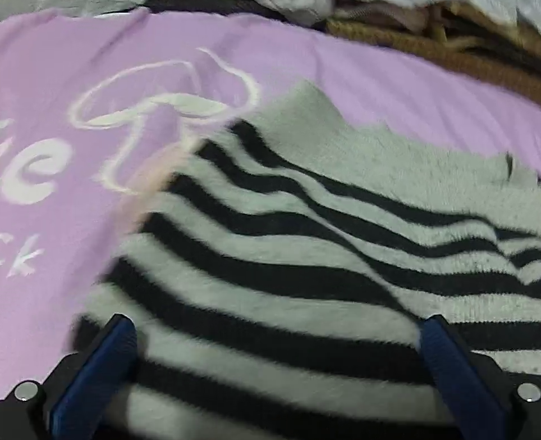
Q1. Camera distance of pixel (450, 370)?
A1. 3.2 in

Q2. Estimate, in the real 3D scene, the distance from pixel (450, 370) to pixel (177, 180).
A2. 5.6 in

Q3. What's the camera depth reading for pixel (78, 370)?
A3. 2.9 in

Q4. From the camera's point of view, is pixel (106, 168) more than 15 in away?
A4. Nope

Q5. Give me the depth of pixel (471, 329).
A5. 5.1 in

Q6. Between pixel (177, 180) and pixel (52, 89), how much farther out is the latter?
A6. 3.9 in

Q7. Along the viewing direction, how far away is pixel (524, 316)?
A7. 5.1 in

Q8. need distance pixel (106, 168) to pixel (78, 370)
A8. 6.5 in

